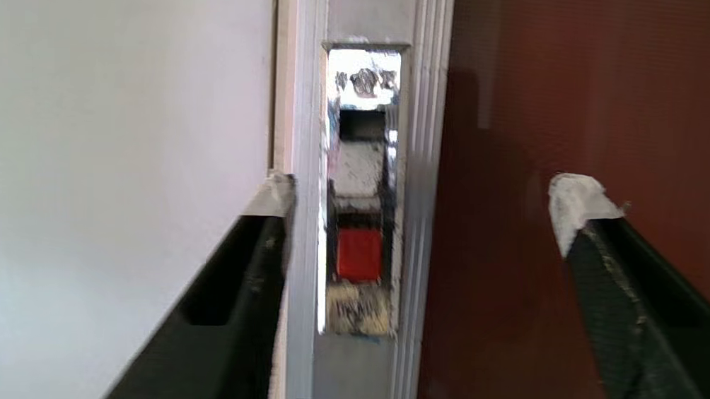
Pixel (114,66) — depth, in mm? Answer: 478 millimeters
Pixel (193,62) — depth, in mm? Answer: 455 millimeters
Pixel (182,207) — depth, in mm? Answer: 488 millimeters
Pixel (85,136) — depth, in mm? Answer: 503 millimeters
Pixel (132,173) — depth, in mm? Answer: 496 millimeters
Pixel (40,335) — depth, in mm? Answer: 567 millimeters
